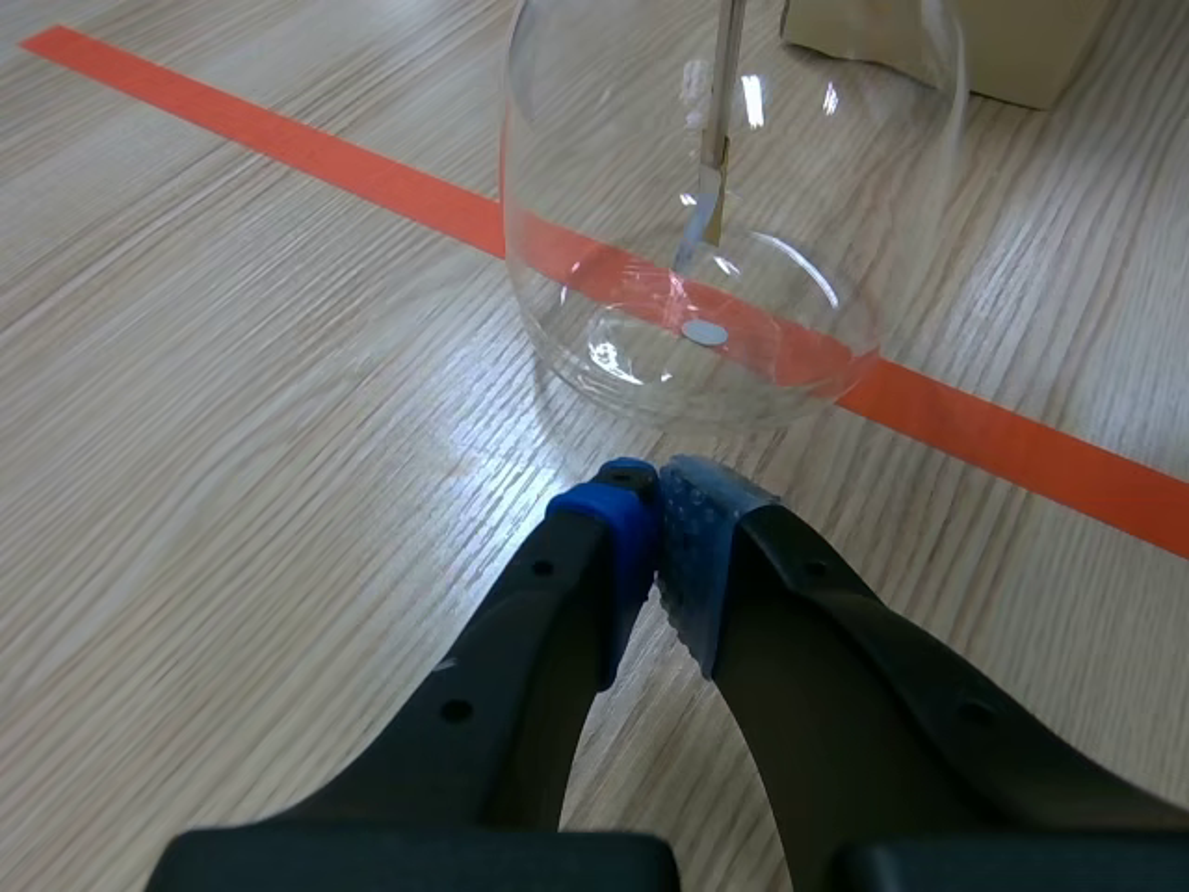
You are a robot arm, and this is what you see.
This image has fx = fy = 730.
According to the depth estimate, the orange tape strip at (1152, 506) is 15.9 centimeters from the camera.
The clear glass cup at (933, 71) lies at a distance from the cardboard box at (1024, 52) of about 2.8 centimeters.
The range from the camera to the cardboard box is 23.4 centimeters.
